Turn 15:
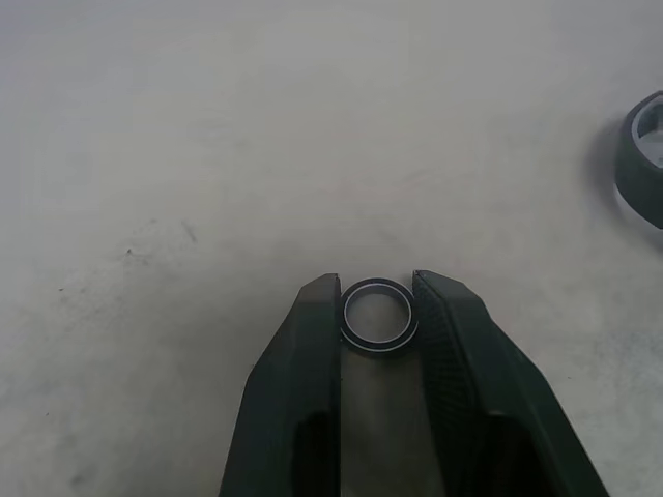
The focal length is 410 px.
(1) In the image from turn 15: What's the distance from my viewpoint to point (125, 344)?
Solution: Approximately 4.1 inches.
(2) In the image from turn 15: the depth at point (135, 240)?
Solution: Approximately 4.7 inches.
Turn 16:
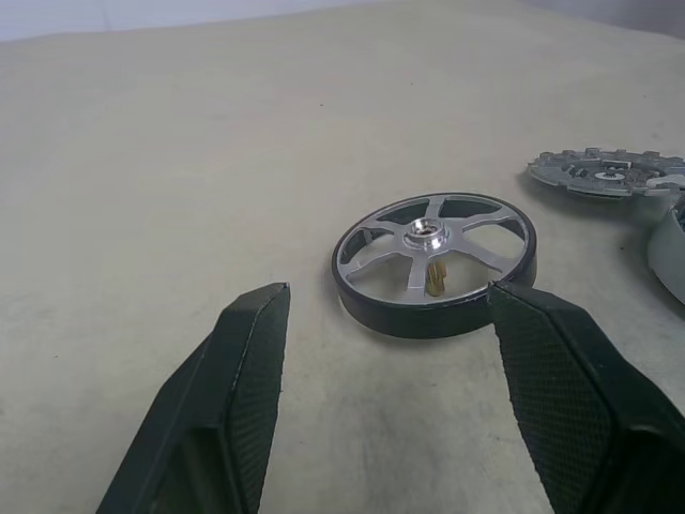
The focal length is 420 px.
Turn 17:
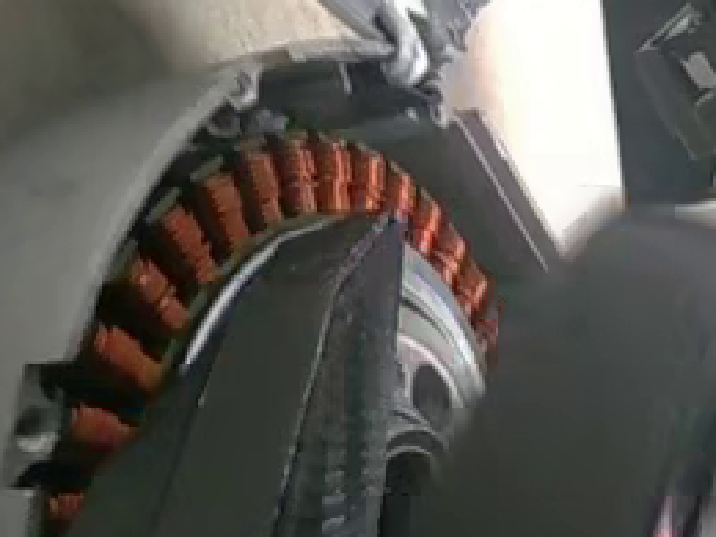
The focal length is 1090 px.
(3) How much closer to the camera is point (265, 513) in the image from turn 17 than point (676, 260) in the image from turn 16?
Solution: 3.6 inches.
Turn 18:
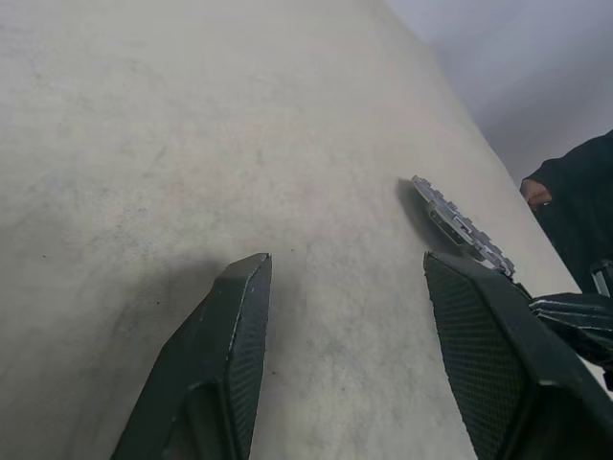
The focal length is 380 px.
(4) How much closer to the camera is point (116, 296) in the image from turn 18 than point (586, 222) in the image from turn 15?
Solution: 0.8 inches.
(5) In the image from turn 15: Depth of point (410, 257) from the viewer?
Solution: Approximately 4.3 inches.
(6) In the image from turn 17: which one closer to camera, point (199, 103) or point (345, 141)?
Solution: Point (199, 103).
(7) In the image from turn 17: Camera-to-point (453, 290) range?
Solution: Approximately 5.7 inches.
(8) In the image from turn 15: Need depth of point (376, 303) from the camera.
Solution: Approximately 4.1 inches.
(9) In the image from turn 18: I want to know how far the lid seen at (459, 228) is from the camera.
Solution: Approximately 8.0 inches.
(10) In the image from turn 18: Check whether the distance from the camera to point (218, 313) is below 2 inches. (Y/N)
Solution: N.
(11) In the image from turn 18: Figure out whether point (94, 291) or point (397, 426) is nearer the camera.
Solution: Point (94, 291).
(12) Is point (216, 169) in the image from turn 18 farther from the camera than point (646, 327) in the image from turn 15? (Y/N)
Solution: Y.
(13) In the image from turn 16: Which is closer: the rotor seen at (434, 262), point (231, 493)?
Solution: Point (231, 493).
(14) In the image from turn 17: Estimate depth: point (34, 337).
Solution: Approximately 3.3 inches.
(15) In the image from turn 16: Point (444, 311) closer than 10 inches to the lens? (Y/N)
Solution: Y.
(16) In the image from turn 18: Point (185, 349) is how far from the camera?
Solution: Approximately 2.8 inches.
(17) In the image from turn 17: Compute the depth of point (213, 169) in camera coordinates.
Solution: Approximately 4.2 inches.
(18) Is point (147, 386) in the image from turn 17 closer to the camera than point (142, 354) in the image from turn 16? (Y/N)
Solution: Y.
